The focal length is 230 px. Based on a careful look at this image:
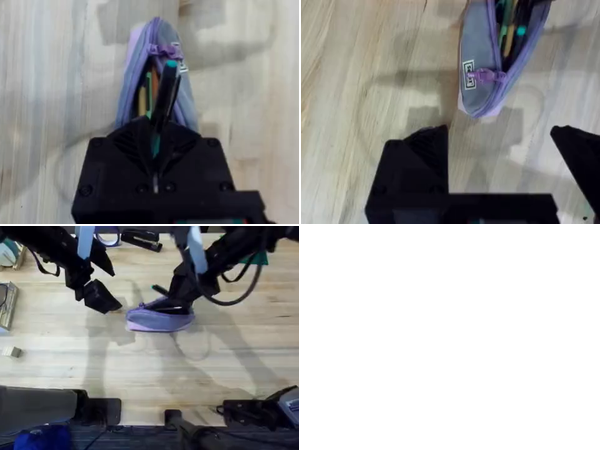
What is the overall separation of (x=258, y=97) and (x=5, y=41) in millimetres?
388

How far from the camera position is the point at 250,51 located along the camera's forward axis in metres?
0.348

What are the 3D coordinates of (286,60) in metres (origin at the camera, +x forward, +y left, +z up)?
(0.349, -0.212, 0.080)

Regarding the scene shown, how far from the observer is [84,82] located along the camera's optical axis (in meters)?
0.340

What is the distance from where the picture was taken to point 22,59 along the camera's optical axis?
0.337 meters

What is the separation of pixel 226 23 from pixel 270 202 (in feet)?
0.930

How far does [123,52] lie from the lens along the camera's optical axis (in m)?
0.342

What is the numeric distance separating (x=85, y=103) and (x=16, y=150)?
12.2 cm

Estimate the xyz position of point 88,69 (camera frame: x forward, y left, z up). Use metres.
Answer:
(0.340, 0.091, 0.064)

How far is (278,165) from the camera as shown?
348mm

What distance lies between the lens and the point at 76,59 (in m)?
0.340

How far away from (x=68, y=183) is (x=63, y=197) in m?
0.022

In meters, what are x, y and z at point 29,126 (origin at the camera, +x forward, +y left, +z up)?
(0.338, 0.176, -0.021)

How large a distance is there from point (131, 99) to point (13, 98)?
0.660 ft

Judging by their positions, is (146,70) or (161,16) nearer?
(146,70)

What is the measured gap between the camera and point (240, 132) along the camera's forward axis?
347 mm

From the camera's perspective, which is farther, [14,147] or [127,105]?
[14,147]

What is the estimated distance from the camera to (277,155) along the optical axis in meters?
0.348

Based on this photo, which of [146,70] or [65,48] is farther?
[65,48]

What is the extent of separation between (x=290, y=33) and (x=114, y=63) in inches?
10.92

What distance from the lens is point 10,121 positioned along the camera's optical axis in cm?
33.7
